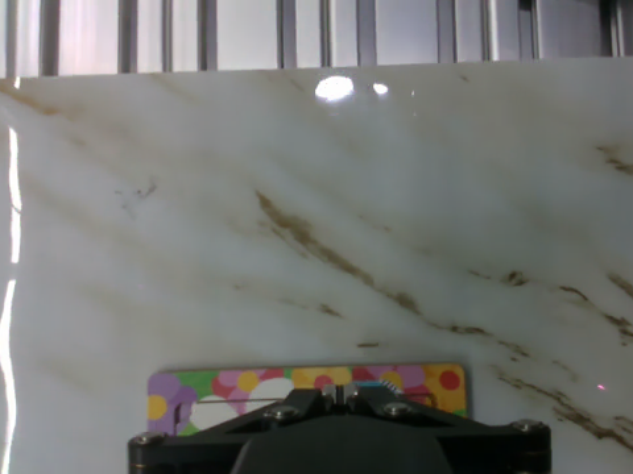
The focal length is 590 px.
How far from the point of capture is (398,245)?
28.4cm

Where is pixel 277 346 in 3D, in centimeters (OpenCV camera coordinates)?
(-1.8, 5.2, 28.5)

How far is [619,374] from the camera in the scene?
0.27 meters

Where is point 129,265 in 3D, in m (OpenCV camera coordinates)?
(-0.090, 0.014, 0.294)

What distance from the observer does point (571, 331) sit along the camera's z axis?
27.5 centimetres

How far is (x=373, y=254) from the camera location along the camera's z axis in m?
0.28

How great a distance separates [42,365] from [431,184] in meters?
0.20

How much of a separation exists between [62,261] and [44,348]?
0.138ft

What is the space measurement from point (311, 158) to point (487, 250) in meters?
0.10

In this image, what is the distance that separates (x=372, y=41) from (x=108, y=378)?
0.682ft

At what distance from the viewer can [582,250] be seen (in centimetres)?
27.8

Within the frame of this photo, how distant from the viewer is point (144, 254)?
294 millimetres

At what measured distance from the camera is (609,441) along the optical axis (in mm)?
270

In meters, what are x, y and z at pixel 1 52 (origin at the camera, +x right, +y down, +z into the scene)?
(-0.158, -0.093, 0.310)

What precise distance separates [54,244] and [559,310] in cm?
24.4

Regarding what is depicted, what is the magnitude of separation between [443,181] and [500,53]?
71 mm

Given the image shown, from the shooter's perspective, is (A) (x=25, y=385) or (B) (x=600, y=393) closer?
(B) (x=600, y=393)

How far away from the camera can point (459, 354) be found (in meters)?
0.28

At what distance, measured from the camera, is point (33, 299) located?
0.30 metres
